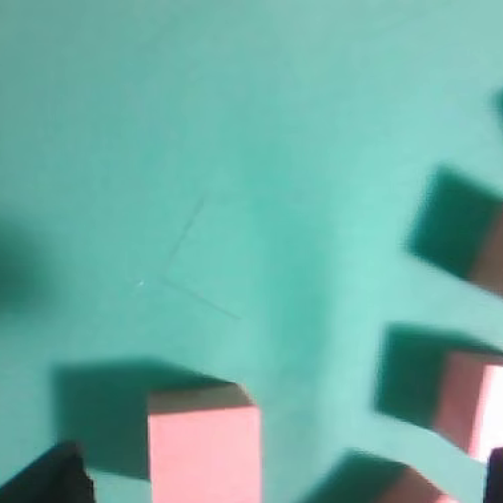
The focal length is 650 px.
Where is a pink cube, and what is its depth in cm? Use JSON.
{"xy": [204, 429], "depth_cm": 17.8}
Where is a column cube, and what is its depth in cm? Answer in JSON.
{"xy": [499, 402], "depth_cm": 19.7}
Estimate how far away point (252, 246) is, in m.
0.202
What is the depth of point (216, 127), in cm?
19.4
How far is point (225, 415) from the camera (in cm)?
17.9
